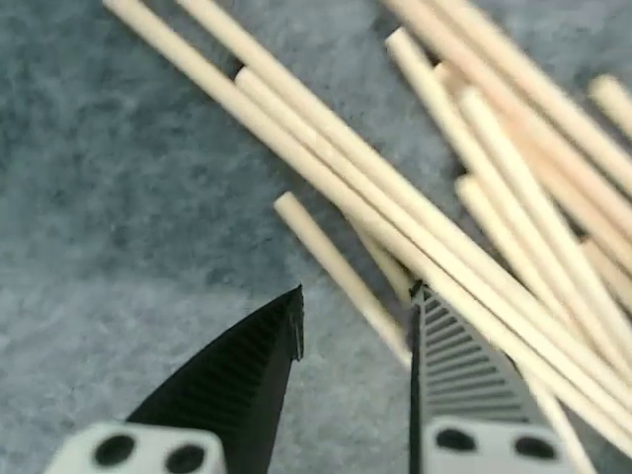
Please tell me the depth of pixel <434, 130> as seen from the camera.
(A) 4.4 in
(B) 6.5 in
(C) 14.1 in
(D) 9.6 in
A
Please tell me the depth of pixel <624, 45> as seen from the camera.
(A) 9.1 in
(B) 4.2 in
B
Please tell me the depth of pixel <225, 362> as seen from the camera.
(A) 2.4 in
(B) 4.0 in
B
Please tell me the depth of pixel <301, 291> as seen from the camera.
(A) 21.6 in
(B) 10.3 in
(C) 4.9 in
C
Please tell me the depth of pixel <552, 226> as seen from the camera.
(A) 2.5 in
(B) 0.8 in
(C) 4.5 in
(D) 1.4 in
C
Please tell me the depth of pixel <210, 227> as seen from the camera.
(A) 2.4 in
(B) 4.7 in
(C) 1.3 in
B
